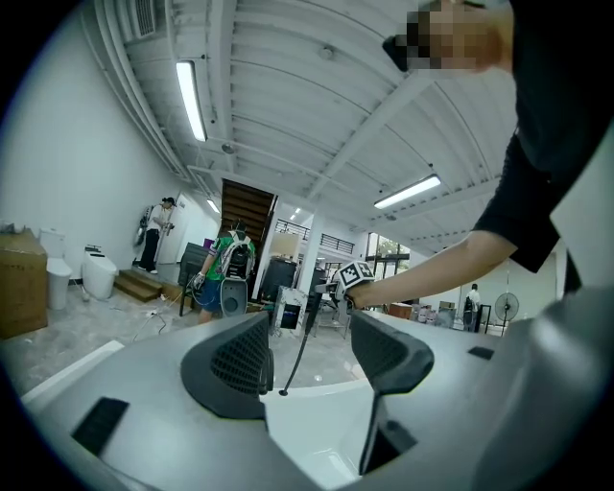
Prompt: Now find how far pixel (247, 203) is from pixel (383, 158). (in meters) Roughly is fine.
Response: about 3.2 m

Prompt: Please report the distance between the lens and pixel (269, 264). (in meters) Roughly is fine.
Response: about 3.1 m

Prompt: Find the distance between pixel (297, 315) and the camera. (in meters) Roughly is fine.
Response: about 2.3 m

Prompt: Tell me the distance from the camera to pixel (247, 203). (in meters) Roughly is fine.
Response: about 3.5 m

Prompt: Could you estimate how far pixel (232, 190) is from the camera (meters)? Roughly is fine.
Response: about 3.2 m

Prompt: which one closer to camera, pixel (309, 343) or pixel (383, 158)?
Response: pixel (383, 158)

Prompt: What distance is pixel (193, 133) from the camera at (meters)? Roughly is fine.
Response: about 1.7 m

